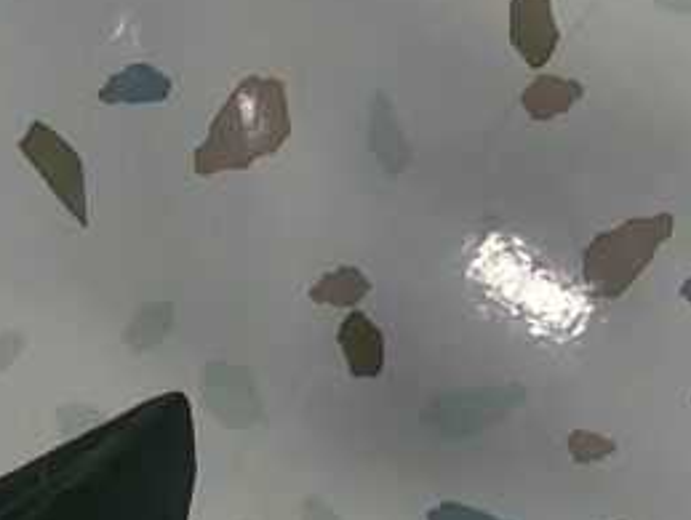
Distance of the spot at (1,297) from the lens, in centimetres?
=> That's 19.7 cm.
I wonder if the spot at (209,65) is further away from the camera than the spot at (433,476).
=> no
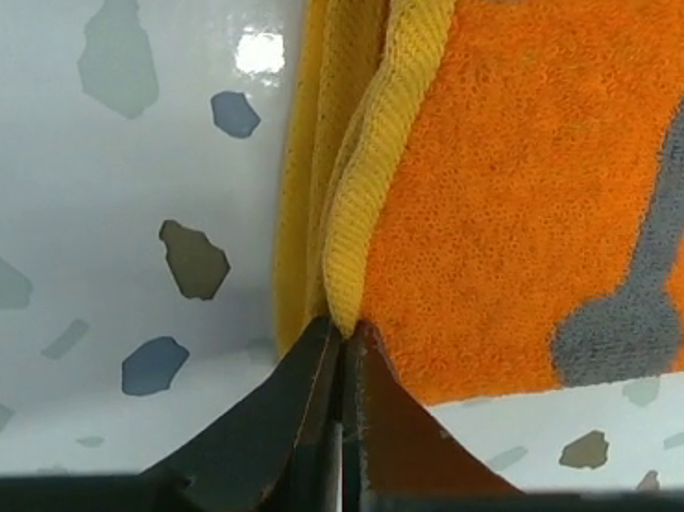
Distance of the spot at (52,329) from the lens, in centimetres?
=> That's 14.1 cm.
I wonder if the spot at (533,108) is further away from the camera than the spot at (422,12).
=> yes
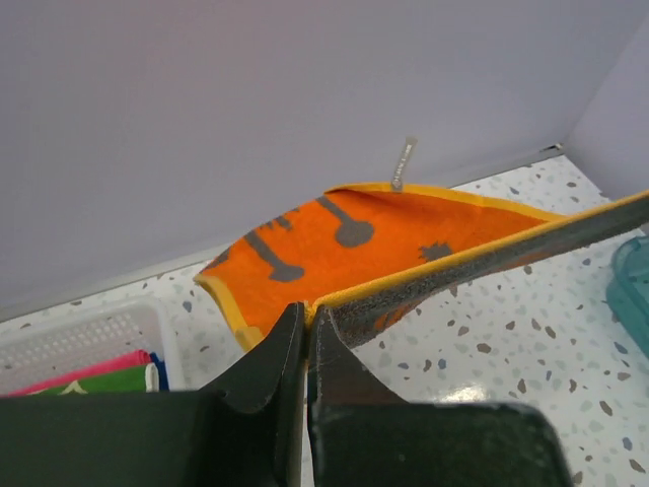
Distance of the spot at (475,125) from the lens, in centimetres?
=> That's 71.0 cm.
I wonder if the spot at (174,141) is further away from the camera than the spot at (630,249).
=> no
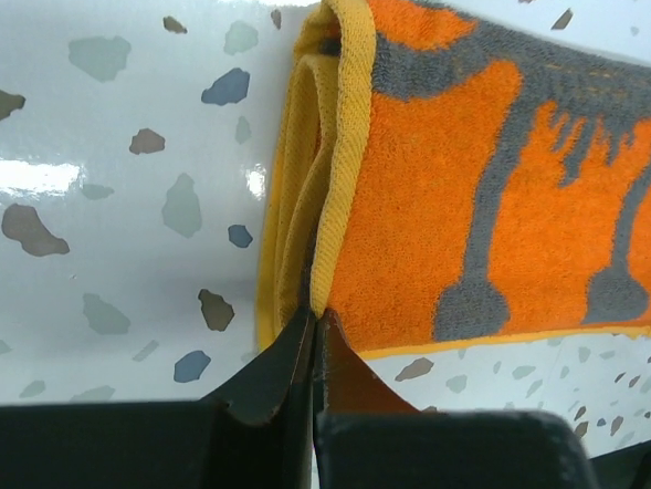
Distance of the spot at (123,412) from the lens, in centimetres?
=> That's 3.4 cm.
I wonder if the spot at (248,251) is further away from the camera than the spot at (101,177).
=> yes
